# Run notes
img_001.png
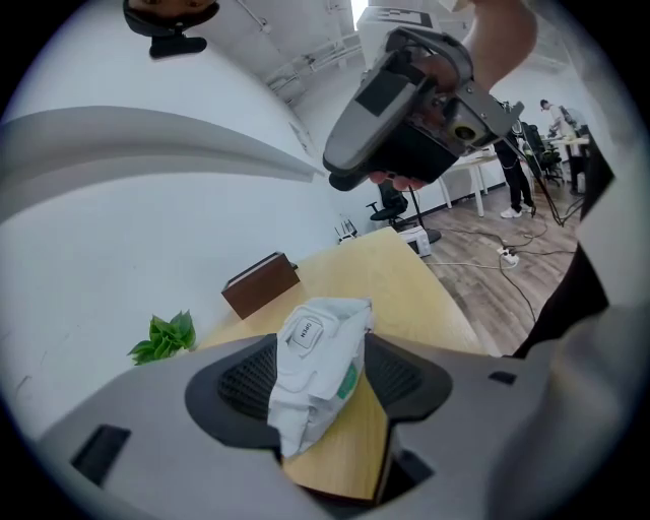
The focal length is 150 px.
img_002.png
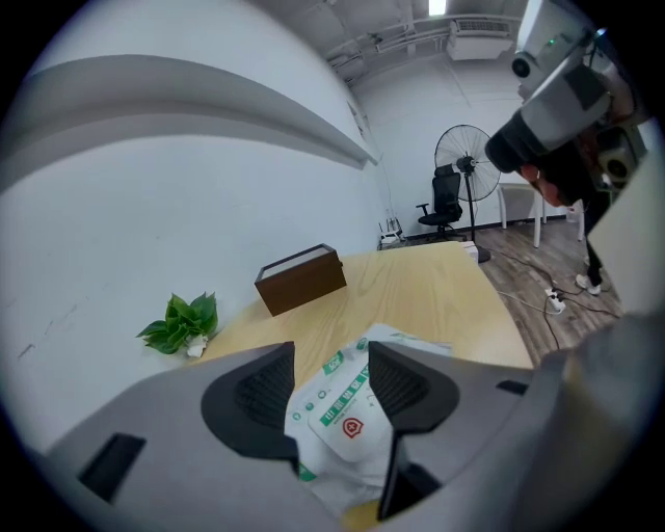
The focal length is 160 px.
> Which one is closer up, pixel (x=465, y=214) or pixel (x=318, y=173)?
pixel (x=318, y=173)
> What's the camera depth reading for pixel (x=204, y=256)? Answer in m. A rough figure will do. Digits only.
0.37
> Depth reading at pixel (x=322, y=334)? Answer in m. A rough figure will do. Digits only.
0.26
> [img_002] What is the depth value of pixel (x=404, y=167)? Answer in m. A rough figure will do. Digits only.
2.23
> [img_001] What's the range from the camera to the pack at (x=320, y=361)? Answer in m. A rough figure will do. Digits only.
0.14
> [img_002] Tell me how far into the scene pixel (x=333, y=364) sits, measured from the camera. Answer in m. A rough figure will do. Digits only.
0.17
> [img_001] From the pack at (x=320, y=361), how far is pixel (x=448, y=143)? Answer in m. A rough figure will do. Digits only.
0.25
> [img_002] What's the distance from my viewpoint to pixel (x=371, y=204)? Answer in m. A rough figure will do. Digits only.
2.04
